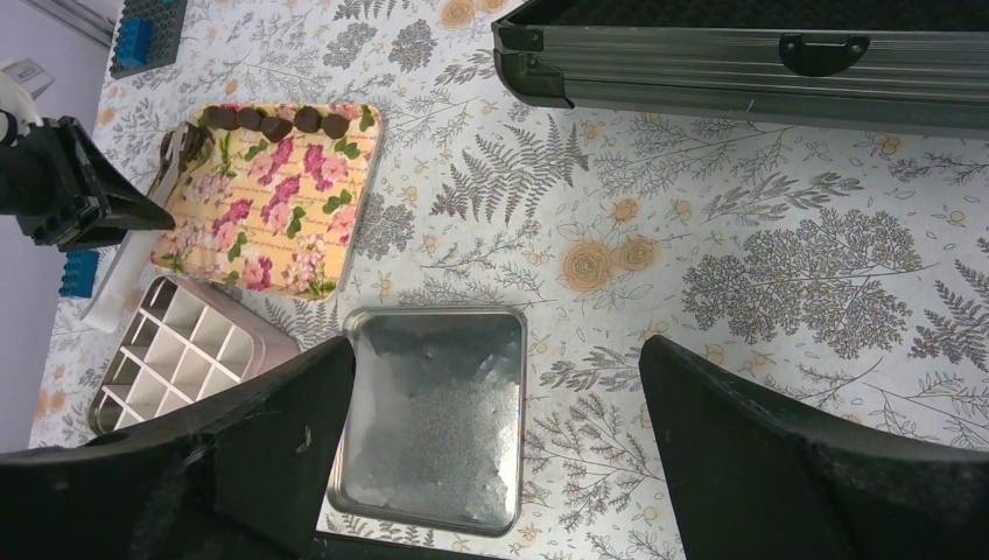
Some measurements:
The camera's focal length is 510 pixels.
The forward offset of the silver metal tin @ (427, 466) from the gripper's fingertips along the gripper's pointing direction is 7.9 cm.
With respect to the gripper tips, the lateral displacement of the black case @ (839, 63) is 15.0 cm to the right.
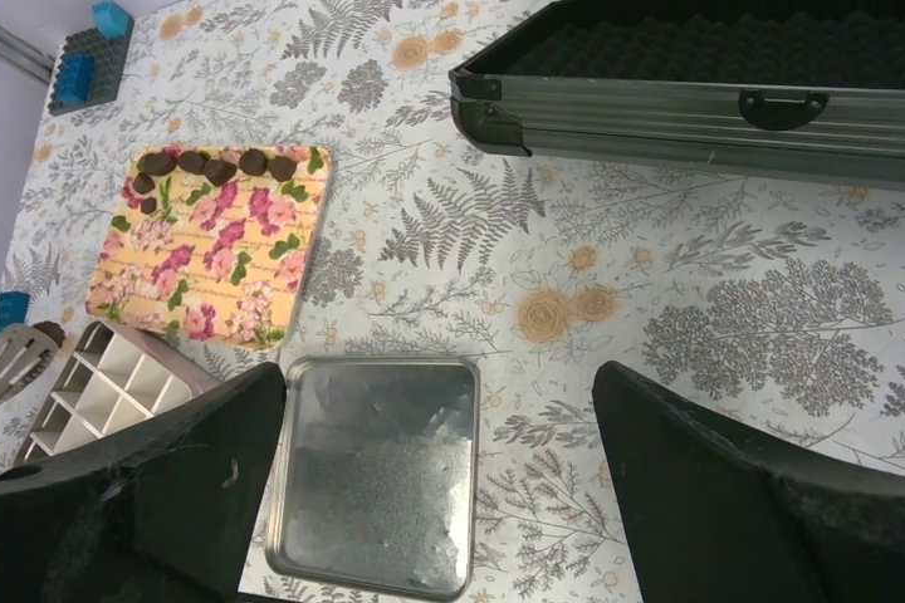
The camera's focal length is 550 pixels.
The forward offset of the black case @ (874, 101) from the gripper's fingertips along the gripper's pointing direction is 12.6 cm.
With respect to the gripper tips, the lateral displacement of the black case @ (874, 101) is 17.9 cm to the right.
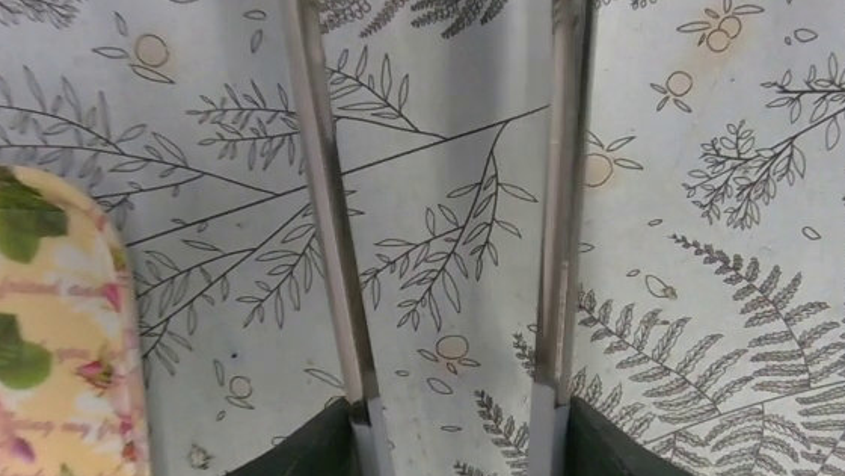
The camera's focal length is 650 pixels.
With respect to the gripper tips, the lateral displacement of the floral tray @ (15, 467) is 11.7 cm to the left.
